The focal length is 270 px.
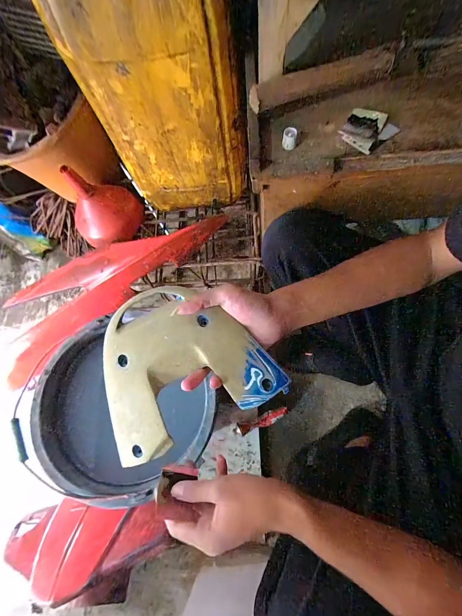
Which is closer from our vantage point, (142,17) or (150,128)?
(142,17)

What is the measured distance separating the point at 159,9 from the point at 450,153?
1.231 ft

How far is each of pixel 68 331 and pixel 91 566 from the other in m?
0.427

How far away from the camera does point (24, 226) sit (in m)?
0.776

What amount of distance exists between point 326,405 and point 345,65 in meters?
0.659

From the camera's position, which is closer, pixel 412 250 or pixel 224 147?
pixel 412 250

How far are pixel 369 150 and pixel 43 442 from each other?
2.109 ft

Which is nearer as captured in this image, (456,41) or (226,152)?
(456,41)

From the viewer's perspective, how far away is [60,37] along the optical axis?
1.188 ft

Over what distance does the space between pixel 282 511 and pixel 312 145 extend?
16.62 inches

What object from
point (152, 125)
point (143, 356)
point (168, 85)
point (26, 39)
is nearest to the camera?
point (143, 356)

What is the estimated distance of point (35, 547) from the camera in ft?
1.653

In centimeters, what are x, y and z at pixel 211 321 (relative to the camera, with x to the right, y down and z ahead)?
(-2.1, 2.0, 30.8)

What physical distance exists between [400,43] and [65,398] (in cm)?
71.5

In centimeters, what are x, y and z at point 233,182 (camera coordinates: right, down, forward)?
(0.9, -24.9, 58.2)

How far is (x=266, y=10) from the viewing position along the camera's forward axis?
31.6 centimetres

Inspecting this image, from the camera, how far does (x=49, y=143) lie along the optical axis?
0.522 meters

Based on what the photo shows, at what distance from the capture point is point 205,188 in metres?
0.569

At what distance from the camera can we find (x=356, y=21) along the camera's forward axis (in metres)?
0.329

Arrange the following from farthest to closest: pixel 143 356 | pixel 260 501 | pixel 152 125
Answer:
1. pixel 152 125
2. pixel 143 356
3. pixel 260 501

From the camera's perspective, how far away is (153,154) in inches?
19.35

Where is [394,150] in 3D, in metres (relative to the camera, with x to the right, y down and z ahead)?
(0.204, -0.191, 0.345)

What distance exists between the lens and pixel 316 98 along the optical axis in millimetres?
380
